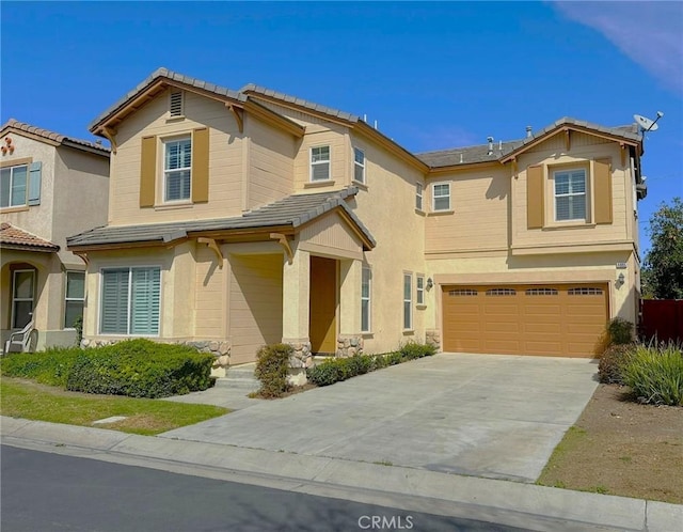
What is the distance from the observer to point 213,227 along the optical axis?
552 inches

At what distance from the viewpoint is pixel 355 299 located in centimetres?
1560

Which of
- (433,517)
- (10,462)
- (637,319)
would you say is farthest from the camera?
(637,319)

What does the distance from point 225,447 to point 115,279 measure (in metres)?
7.98

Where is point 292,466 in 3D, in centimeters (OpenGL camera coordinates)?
(-62, -255, -756)

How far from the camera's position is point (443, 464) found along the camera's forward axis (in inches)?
291

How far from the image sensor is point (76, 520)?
556 cm

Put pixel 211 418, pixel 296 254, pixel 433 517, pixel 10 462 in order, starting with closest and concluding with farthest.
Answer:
pixel 433 517
pixel 10 462
pixel 211 418
pixel 296 254

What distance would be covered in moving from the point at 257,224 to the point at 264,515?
27.4ft

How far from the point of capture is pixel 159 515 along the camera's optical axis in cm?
573

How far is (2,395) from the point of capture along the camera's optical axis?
12.4m

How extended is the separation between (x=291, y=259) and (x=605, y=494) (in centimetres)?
844

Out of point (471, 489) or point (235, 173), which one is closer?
point (471, 489)

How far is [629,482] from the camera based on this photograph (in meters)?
6.56

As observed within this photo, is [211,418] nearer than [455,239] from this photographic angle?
Yes

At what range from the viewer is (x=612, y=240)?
57.9 feet

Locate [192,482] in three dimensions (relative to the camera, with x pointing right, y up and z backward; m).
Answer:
(-1.75, -2.54, -6.96)

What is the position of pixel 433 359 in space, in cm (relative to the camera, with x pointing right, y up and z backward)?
(289, -293, -1858)

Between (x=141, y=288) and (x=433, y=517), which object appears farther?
(x=141, y=288)

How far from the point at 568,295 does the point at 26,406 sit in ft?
50.0

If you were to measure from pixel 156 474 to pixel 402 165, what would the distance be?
14393mm

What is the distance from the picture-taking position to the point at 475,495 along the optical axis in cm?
646

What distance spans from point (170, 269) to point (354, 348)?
5.05 meters
